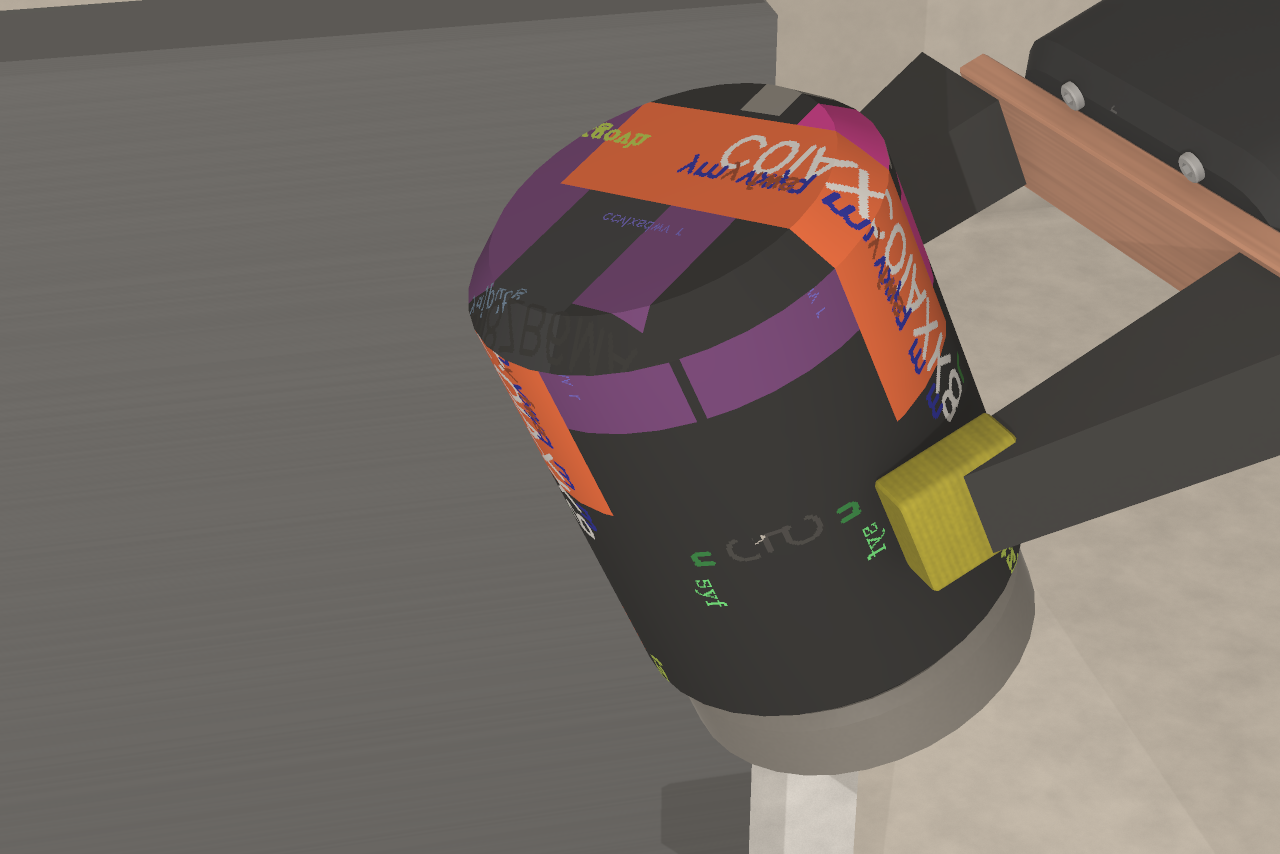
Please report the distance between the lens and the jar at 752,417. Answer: The depth is 32.8 cm.
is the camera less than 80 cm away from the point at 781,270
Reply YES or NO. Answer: YES
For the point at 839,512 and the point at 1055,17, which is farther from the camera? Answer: The farther one is the point at 1055,17.
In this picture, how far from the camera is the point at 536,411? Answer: Around 34.2 cm.
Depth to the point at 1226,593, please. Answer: Maybe 244.2 cm.
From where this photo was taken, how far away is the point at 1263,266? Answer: 34.3 cm.
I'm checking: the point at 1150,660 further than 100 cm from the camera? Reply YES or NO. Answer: YES
